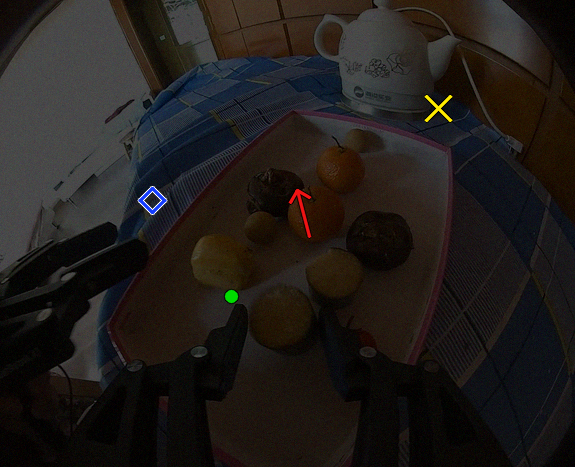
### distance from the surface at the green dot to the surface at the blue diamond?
approx. 18.3 centimetres

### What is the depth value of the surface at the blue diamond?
approx. 24.1 centimetres

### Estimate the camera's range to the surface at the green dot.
approx. 15.5 centimetres

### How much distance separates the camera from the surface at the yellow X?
approx. 25.5 centimetres

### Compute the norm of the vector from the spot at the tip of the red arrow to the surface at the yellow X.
approx. 34.3 centimetres

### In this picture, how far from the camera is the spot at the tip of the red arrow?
approx. 16.8 centimetres

